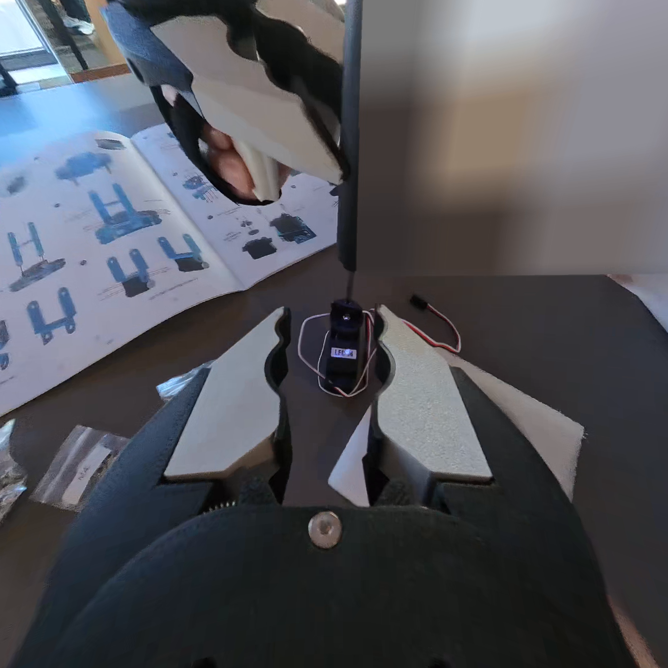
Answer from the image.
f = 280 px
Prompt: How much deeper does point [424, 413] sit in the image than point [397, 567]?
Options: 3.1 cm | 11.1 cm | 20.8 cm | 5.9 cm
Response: 3.1 cm

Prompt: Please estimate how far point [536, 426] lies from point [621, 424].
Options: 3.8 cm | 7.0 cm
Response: 7.0 cm

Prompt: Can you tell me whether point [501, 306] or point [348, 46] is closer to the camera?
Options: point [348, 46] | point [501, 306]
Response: point [348, 46]

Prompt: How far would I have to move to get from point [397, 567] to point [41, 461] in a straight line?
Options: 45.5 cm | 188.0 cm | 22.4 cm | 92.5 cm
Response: 22.4 cm

